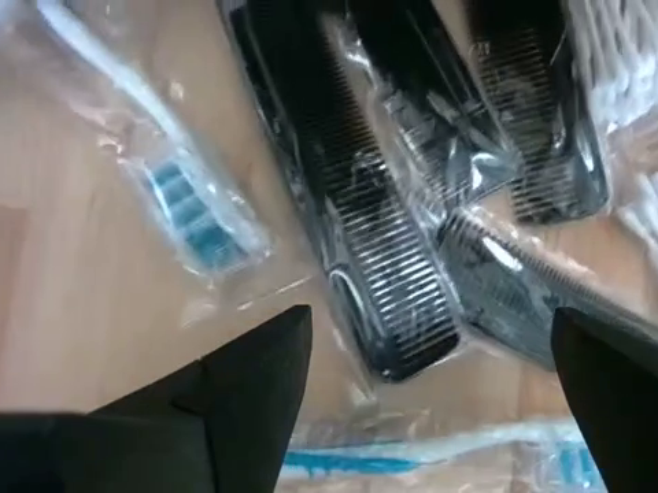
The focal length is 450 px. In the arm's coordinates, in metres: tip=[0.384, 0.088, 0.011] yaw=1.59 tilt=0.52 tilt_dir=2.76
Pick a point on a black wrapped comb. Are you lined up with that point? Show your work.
Black wrapped comb: pixel (365, 233)
Going straight down, the gripper lands at: (411, 320)
Gap right in the image ≈ -0.015 m
Gap up in the image ≈ 0.024 m
Image right, in the arm's axes = (cos(yaw), sin(yaw)) = (cos(1.59), sin(1.59)) = (-0.019, 1.000)
Image up, in the arm's axes = (-sin(yaw), cos(yaw)) = (-1.000, -0.019)
Move = gap right · image right + gap up · image up = -0.015 · (-0.019, 1.000) + 0.024 · (-1.000, -0.019) = (-0.024, -0.015) m
Target = tip + move = (0.384, 0.088) + (-0.024, -0.015) = (0.360, 0.073) m
Distance to move = √((-0.024)² + (-0.015)²) = 0.028 m
Lined up (within 0.02 m)? 0.028 ≥ 0.02, so no
